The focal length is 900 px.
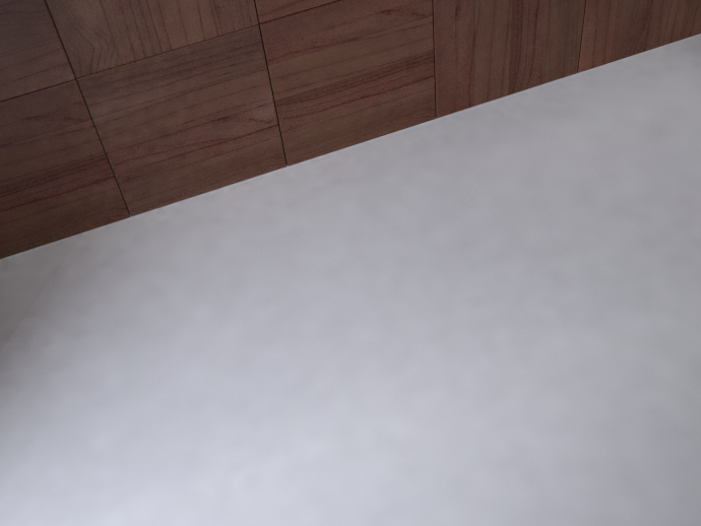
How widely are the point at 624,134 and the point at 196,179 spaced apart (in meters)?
0.82

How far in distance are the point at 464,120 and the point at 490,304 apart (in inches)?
18.8

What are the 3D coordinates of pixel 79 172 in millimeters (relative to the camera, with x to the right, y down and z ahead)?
(-482, -161, 1607)

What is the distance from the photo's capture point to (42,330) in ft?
5.07

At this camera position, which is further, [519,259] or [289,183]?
[289,183]

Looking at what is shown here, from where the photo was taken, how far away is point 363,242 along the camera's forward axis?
1.61m

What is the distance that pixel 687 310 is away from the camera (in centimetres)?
144

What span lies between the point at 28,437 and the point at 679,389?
1.00m

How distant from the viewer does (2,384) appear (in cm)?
147

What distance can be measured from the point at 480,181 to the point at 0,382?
918mm

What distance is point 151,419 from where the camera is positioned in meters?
1.40

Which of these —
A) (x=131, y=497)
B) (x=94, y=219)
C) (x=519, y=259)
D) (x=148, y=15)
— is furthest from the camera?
(x=94, y=219)

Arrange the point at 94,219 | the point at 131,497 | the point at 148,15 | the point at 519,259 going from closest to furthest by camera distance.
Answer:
the point at 131,497 → the point at 148,15 → the point at 519,259 → the point at 94,219

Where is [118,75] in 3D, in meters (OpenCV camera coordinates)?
(-0.38, -0.31, 1.51)

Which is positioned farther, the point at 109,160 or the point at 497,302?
the point at 109,160

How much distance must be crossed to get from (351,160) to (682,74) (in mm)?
695

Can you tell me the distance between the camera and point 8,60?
1.42 metres

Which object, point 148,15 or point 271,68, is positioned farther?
point 271,68

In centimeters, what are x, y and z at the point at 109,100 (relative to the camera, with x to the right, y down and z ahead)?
(-41, -27, 153)

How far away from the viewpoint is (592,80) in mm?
1858

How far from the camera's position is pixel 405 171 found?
1729 millimetres

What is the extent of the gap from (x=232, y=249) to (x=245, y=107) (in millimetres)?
257

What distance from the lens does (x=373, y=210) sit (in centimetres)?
167
